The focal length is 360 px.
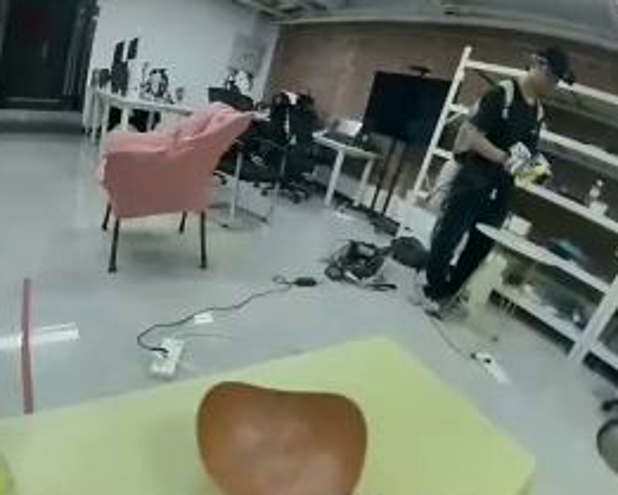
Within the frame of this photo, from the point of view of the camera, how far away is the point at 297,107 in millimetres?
4291

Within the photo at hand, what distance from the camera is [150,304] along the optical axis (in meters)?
1.535

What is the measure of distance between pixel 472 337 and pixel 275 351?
4.211ft

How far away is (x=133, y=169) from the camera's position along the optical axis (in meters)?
1.619

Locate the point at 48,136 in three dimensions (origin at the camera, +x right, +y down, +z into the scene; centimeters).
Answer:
(-354.9, -162.9, 447.4)

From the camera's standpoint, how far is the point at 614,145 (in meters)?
2.411

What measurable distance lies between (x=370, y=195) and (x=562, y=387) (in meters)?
3.173

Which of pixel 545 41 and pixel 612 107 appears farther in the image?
pixel 545 41

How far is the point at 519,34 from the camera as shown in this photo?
3128 millimetres

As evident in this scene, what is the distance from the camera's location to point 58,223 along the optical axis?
207.5 cm

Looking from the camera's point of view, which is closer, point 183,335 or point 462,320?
point 183,335

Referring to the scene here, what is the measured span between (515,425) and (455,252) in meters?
1.159

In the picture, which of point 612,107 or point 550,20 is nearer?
point 612,107

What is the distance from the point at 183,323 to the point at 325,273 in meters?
1.079

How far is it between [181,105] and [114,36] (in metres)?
2.830

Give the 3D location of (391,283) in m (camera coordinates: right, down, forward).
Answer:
(0.585, 0.244, 2.472)

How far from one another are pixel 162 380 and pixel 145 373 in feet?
0.233

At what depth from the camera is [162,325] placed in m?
1.408

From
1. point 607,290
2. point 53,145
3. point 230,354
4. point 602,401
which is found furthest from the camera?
point 53,145

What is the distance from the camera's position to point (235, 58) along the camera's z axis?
220.67 inches

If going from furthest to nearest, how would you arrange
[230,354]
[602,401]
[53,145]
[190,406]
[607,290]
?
[53,145] > [607,290] > [602,401] > [230,354] > [190,406]

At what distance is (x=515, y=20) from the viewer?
10.216 ft

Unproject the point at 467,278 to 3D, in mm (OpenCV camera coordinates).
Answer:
(1040, 180, 2201)
